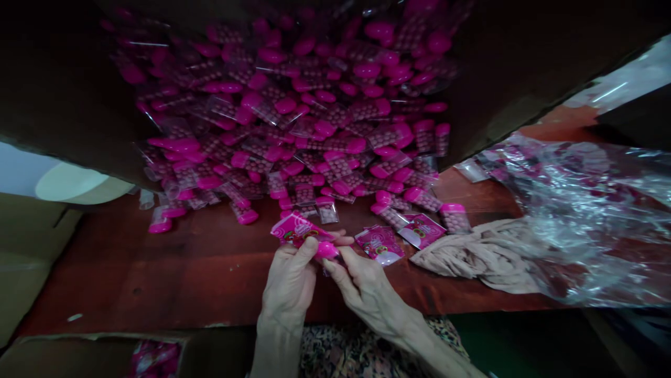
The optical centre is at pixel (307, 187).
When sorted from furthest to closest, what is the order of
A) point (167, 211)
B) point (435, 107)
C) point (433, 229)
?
1. point (167, 211)
2. point (433, 229)
3. point (435, 107)

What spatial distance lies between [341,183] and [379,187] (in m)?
0.081

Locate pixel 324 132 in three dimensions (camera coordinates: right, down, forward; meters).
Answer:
(0.031, -0.131, 0.295)

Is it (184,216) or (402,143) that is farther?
(184,216)

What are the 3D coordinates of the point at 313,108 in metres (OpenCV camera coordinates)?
(0.011, -0.190, 0.298)

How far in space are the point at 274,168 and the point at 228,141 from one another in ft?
0.345

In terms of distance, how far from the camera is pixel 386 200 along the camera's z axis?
0.292 metres

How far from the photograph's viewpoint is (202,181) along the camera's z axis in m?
0.288

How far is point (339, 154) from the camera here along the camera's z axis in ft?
1.024

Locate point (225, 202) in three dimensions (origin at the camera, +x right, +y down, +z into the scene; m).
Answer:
(-0.170, 0.039, 0.342)

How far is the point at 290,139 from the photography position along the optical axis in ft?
1.033

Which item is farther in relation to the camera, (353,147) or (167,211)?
(167,211)

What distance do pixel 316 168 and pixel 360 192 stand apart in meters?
0.107

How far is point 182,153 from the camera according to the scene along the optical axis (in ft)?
0.870

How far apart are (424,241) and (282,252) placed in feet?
0.794

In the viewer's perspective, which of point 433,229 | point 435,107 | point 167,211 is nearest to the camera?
point 435,107

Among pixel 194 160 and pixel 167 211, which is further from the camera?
pixel 167 211

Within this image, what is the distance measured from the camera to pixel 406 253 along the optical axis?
27.8 cm

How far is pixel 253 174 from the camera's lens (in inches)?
12.46

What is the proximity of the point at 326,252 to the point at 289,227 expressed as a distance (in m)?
0.064

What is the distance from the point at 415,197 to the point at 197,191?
17.06 inches

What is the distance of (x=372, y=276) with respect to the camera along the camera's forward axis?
0.173m

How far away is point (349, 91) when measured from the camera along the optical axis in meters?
0.281
